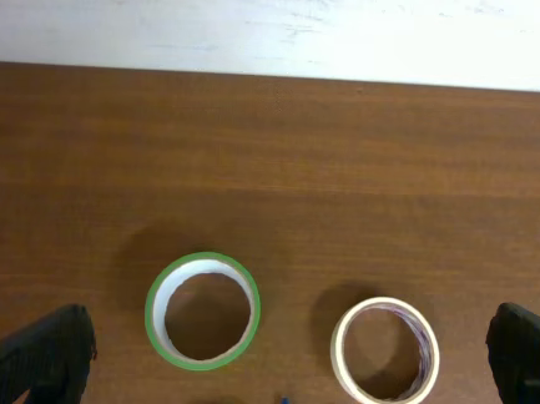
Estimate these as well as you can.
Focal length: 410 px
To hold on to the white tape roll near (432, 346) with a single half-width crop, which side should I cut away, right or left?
left
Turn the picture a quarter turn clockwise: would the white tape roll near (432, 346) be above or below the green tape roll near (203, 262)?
below
